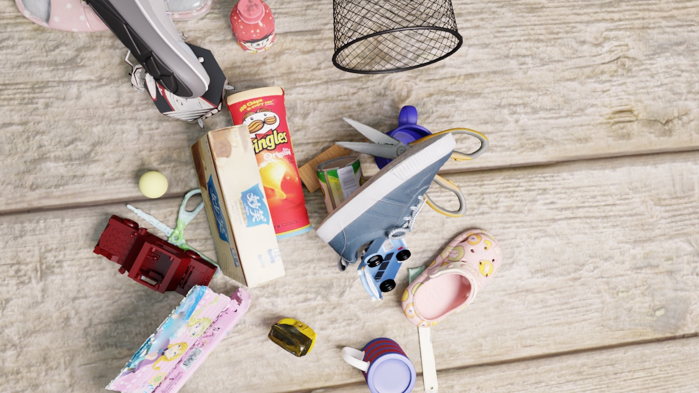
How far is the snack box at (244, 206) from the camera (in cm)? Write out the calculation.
Edge pixels: (216, 129), (257, 286)
Physical size parallel to the image plane ≈ 22.6 cm
Size in pixels = √((257 - 216)² + (286 - 129)²) = 162 px
Focal length ≈ 500 px
Distance = focal length × physical size / size in pixels = 500 × 22.6 / 162 = 69.8 cm
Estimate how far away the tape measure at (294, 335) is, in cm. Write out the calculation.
Edge pixels: (271, 325), (310, 350)
Physical size parallel to the image plane ≈ 7.1 cm
Size in pixels = √((310 - 271)² + (350 - 325)²) = 46 px
Distance = focal length × physical size / size in pixels = 500 × 7.1 / 46 = 77.2 cm
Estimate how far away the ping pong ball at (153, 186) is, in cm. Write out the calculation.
Edge pixels: (138, 184), (168, 184)
Physical size parallel to the image plane ≈ 4.4 cm
Size in pixels = 168 - 138 = 30 px
Distance = focal length × physical size / size in pixels = 500 × 4.4 / 30 = 73.3 cm
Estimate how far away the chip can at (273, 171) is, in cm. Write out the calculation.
Edge pixels: (253, 88), (283, 238)
Physical size parallel to the image plane ≈ 22.6 cm
Size in pixels = √((283 - 253)² + (238 - 88)²) = 153 px
Distance = focal length × physical size / size in pixels = 500 × 22.6 / 153 = 73.9 cm
